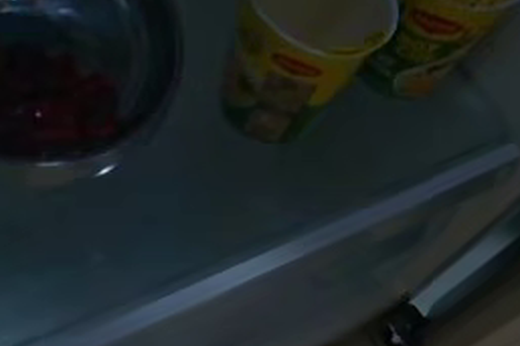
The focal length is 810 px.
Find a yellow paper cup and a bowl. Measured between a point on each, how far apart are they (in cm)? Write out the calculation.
Yellow paper cup: pixel (320, 9), depth: about 48.4 cm
Bowl: pixel (19, 41), depth: about 46.9 cm
Offset across the image: about 17.9 cm
Depth offset = 48.4 - 46.9 = 1.5 cm
Total distance = sqrt(offset across the image^2 + depth offset^2) = sqrt(17.9^2 + 1.5^2) = 18.0 cm
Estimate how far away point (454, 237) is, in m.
0.681
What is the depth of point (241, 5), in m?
0.456
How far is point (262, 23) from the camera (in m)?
0.440
